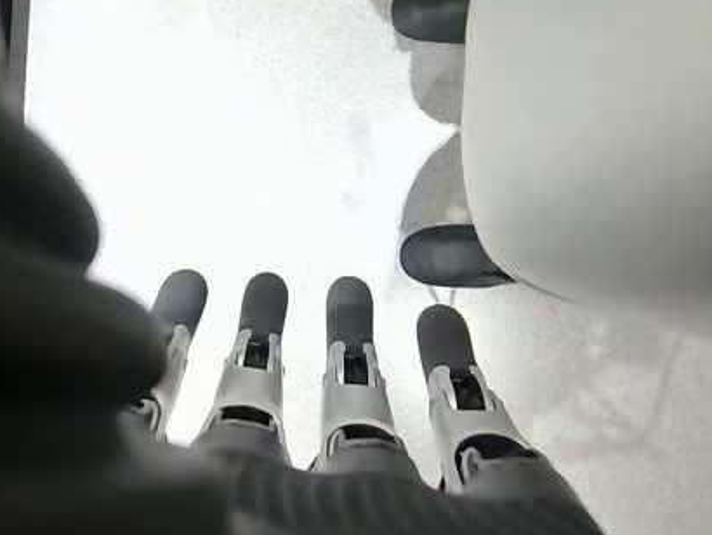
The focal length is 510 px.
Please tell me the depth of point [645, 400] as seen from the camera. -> ~529 mm
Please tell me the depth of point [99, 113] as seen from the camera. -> ~595 mm
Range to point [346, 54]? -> ~586 mm
